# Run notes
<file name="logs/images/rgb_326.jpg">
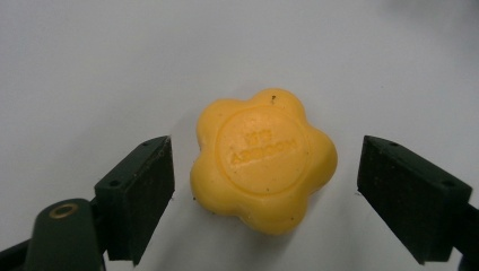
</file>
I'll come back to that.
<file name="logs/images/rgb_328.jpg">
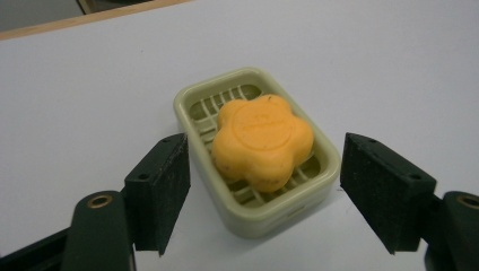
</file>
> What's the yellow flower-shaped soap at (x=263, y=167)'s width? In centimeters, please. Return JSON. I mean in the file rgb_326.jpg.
{"value_cm": 6}
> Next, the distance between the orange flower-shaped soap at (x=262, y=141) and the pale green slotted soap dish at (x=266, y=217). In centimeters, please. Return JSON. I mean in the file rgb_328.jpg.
{"value_cm": 4}
